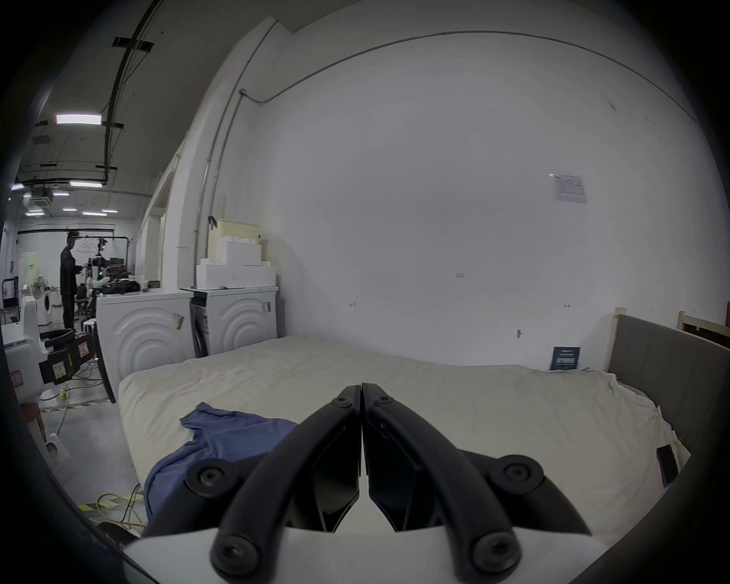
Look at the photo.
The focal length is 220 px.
Operator: What depth does the camera see the surface at 468,315 at? Use a full sentence.
Robot: The picture puts the surface at 468,315 at a depth of 1.05 m.
Operator: In this picture, how far from the camera is the surface at 315,282? Use a full sentence.
Robot: Seen from the camera, the surface at 315,282 lies at a depth of 1.51 m.
Operator: Quick check: how far is the surface at 513,402 from the surface at 367,178? Use a full sentence.
Robot: distance from the surface at 513,402 to the surface at 367,178 is roughly 1.42 m
Operator: Checking: how far is the surface at 465,270 from the surface at 468,315? Use a full sentence.
Robot: The straight-line distance between the surface at 465,270 and the surface at 468,315 is 0.24 m.
Operator: Now determine: the surface at 367,139 or the surface at 513,402, which is farther from the camera? Use a full sentence.
Robot: Between the surface at 367,139 and the surface at 513,402, the object deeper in the scene is the surface at 367,139.
Operator: Length of the straight line joining the surface at 367,139 and the surface at 315,282? Use a full sentence.
Robot: A straight line from the surface at 367,139 to the surface at 315,282 would be 1.09 m long.
